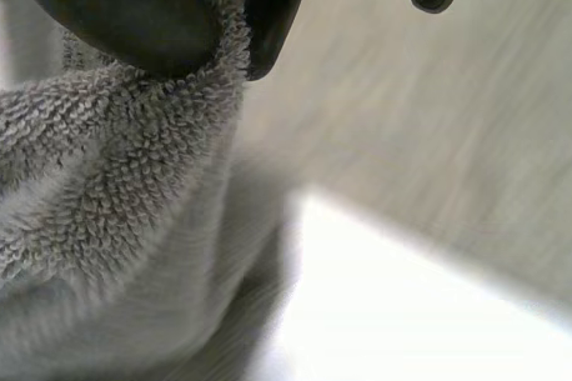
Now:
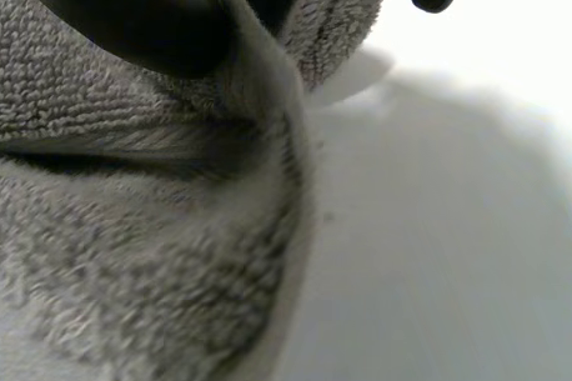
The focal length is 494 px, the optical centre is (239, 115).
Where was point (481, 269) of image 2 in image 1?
out of view
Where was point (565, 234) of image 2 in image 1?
out of view
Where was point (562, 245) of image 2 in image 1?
out of view
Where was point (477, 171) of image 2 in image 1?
out of view
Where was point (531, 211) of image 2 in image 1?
out of view
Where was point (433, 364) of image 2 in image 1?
out of view
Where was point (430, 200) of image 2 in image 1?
out of view
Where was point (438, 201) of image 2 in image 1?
out of view
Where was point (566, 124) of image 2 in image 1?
out of view
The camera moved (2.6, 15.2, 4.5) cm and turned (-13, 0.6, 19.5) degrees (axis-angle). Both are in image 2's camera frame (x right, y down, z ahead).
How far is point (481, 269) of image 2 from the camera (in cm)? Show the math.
Match in image 1: out of view, so can't triangulate
Depth by eye ≈ 24.0 cm
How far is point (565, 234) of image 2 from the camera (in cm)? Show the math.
Match in image 1: out of view, so can't triangulate
Depth by eye ≈ 24.9 cm
